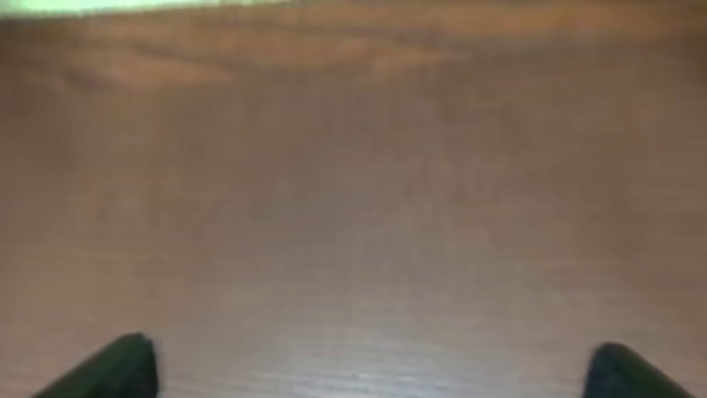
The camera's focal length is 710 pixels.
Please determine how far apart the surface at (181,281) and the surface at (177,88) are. 0.089 m
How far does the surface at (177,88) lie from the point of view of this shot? 0.327 m
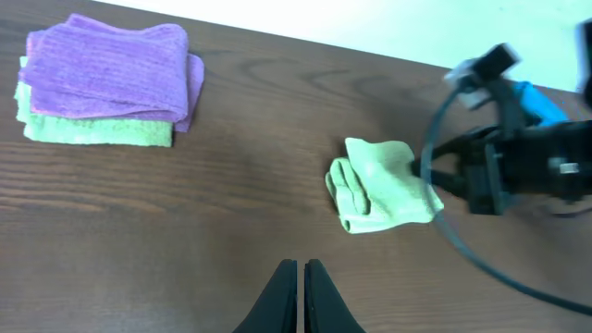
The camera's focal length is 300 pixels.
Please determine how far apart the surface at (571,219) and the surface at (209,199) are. 0.634 m
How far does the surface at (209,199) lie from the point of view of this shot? 0.365 m
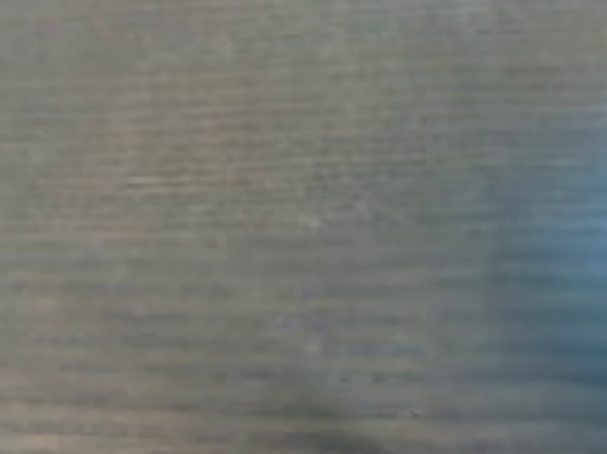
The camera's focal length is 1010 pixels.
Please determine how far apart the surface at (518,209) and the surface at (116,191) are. 0.094 m
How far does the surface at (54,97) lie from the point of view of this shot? 0.265 m
